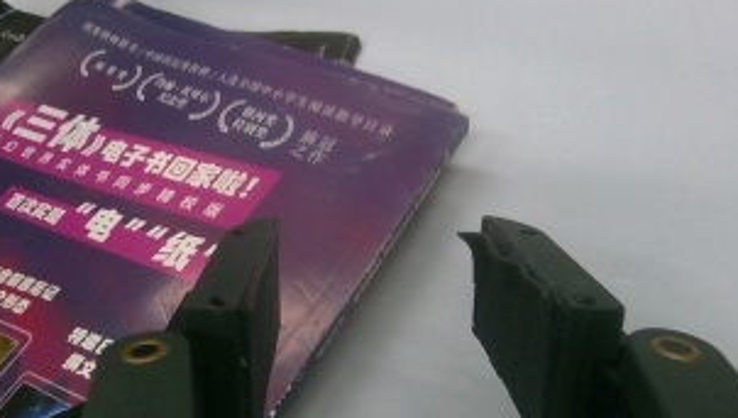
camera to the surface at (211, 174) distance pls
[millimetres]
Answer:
184
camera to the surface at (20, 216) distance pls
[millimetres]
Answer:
187
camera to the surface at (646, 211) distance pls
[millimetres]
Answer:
156
